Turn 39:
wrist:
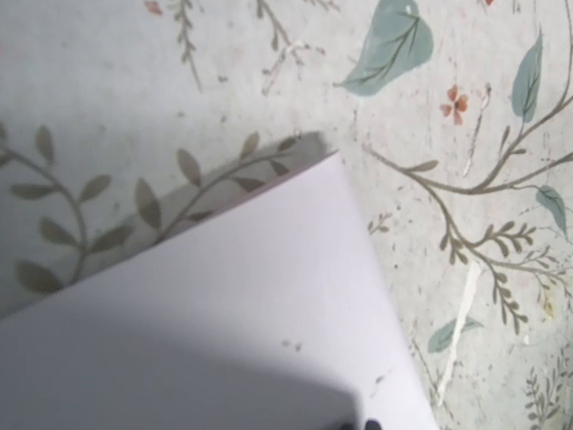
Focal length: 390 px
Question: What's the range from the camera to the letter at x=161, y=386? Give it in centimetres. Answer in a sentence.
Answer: From the look of it, the letter at x=161, y=386 is 7.7 centimetres from the camera.

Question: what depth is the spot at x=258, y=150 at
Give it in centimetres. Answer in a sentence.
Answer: The camera sees the spot at x=258, y=150 at a depth of 8.5 centimetres.

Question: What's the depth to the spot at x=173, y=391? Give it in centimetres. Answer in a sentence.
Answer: The distance between the camera and the spot at x=173, y=391 comes out to 7.8 centimetres.

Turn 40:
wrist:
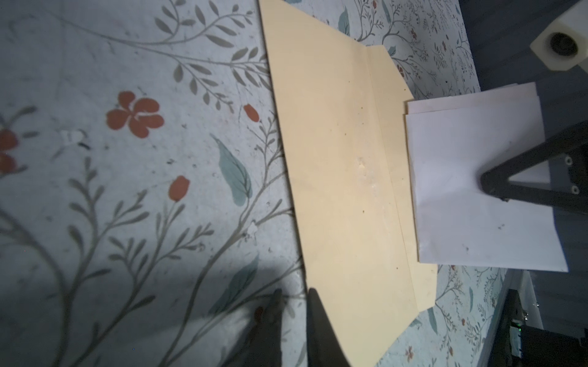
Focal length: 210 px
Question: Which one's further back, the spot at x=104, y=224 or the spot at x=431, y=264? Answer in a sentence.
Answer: Checking the spot at x=104, y=224 against the spot at x=431, y=264, the farther from the camera turns out to be the spot at x=431, y=264.

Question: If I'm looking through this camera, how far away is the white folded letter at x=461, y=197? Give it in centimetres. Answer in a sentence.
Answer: From the look of it, the white folded letter at x=461, y=197 is 16.9 centimetres from the camera.

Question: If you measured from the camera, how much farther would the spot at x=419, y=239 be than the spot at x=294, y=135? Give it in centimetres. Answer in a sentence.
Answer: The front-to-back separation from the spot at x=294, y=135 back to the spot at x=419, y=239 is 6.4 centimetres.

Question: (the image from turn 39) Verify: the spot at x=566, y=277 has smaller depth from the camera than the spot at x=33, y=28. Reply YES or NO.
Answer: NO

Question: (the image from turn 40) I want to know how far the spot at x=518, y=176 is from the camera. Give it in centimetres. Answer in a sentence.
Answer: The spot at x=518, y=176 sits 15.2 centimetres from the camera.

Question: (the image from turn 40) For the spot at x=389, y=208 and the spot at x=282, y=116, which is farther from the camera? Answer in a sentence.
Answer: Between the spot at x=282, y=116 and the spot at x=389, y=208, the one that lies farther from the camera is the spot at x=389, y=208.

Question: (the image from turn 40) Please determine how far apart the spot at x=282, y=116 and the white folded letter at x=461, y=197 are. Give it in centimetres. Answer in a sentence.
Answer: A straight line from the spot at x=282, y=116 to the white folded letter at x=461, y=197 would be 16.0 centimetres long.

